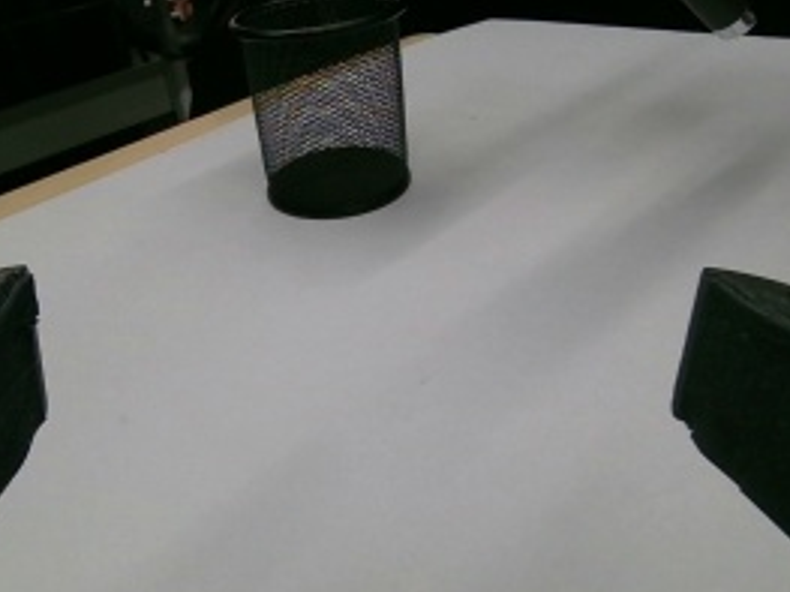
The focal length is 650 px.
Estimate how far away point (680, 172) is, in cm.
34.1
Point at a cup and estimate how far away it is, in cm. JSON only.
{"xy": [319, 37], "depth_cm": 29.7}
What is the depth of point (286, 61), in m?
0.306
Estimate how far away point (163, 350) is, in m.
0.270
